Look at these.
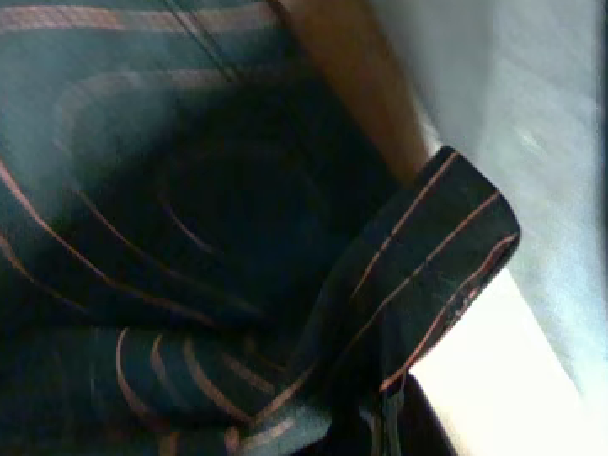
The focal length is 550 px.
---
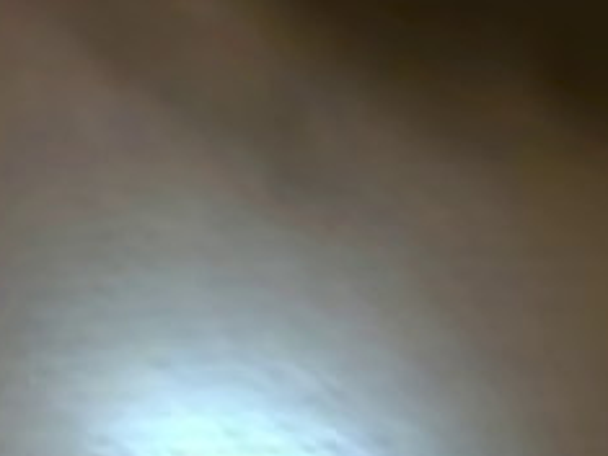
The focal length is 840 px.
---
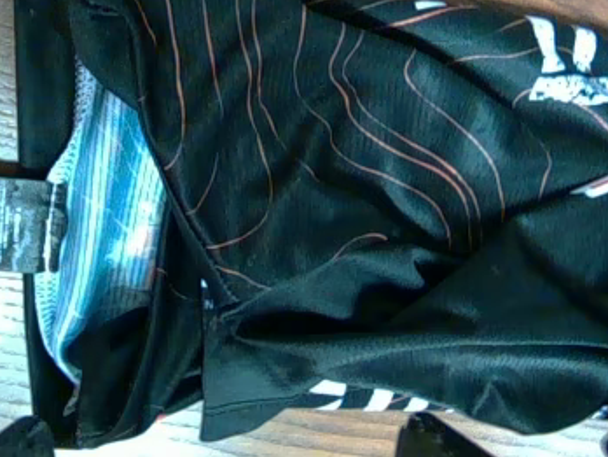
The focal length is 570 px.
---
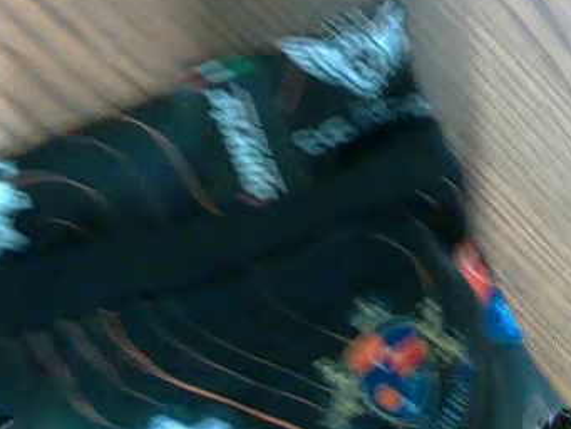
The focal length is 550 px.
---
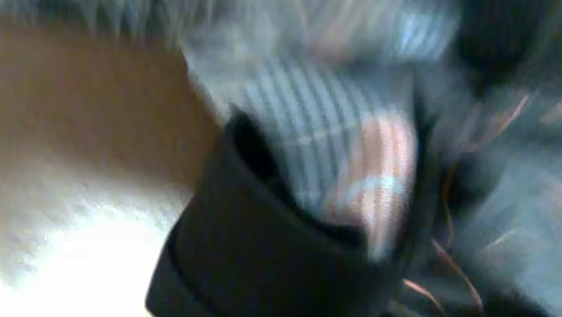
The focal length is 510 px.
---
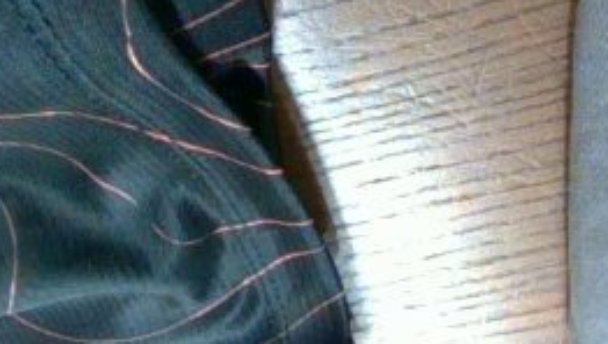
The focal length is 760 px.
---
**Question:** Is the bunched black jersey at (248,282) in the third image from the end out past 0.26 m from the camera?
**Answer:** No

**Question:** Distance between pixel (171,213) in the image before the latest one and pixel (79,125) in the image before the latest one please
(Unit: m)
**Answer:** 0.026

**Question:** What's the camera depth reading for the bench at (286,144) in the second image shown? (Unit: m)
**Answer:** 0.161

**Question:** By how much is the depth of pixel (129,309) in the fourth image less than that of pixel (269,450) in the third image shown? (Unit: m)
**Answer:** 0.103

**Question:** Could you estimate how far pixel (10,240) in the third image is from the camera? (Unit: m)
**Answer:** 0.163

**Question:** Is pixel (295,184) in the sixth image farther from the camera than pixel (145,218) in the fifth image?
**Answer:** Yes

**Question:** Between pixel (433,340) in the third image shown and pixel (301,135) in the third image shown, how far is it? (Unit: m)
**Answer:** 0.082

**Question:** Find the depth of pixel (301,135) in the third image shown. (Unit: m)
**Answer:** 0.175

